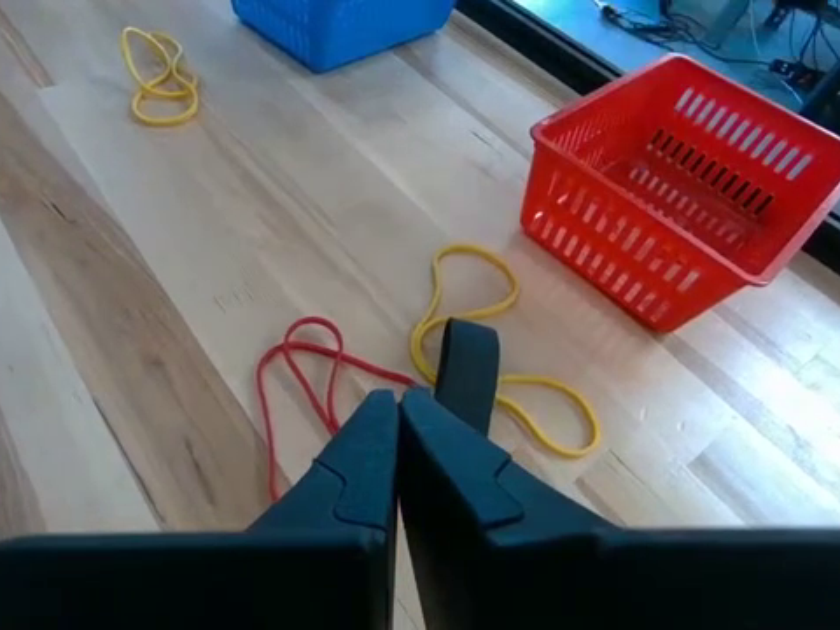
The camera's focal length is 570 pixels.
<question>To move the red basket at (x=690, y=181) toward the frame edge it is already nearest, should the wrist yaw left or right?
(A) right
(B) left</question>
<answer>(B)</answer>
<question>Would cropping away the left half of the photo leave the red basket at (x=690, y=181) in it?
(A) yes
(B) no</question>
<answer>(A)</answer>
